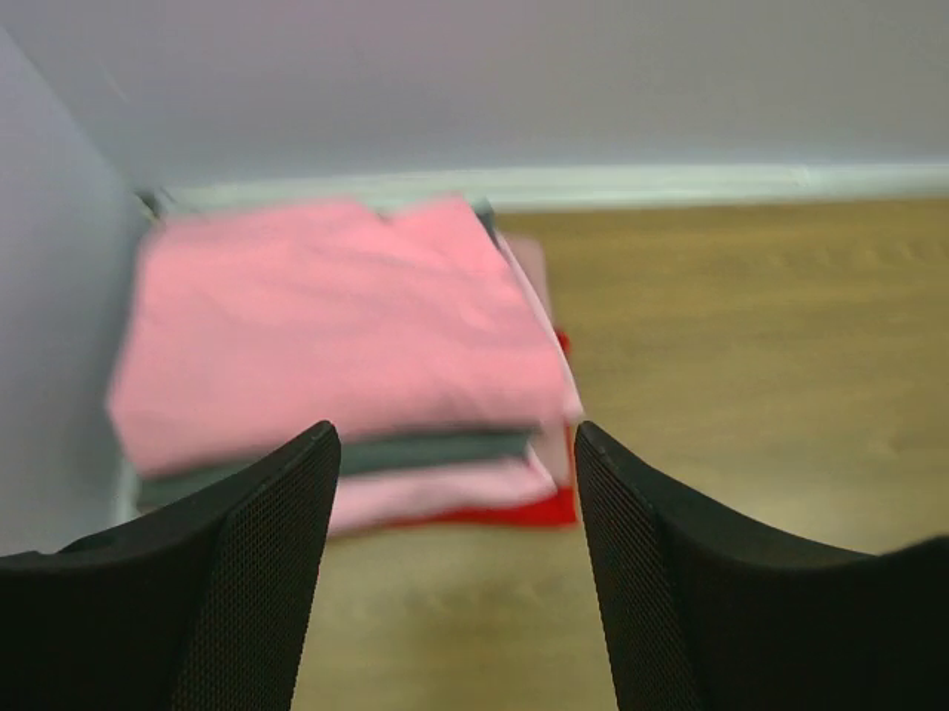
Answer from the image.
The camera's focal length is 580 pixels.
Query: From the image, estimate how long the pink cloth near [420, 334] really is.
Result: about 24.3 centimetres
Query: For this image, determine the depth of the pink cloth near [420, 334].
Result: about 33.0 centimetres
